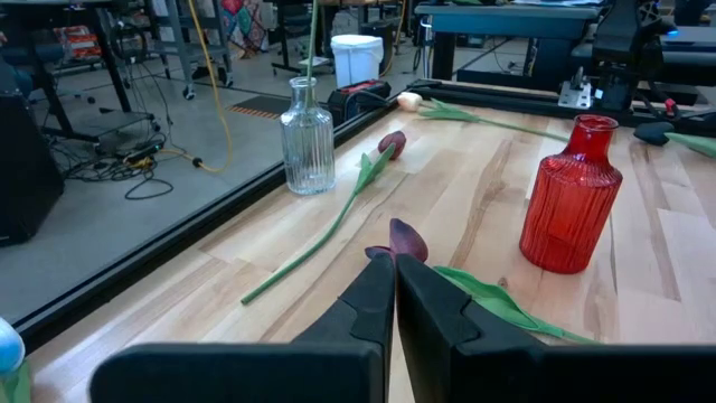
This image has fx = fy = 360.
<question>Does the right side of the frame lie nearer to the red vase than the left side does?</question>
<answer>yes</answer>
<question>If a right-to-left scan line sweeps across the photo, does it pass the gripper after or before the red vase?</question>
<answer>after</answer>
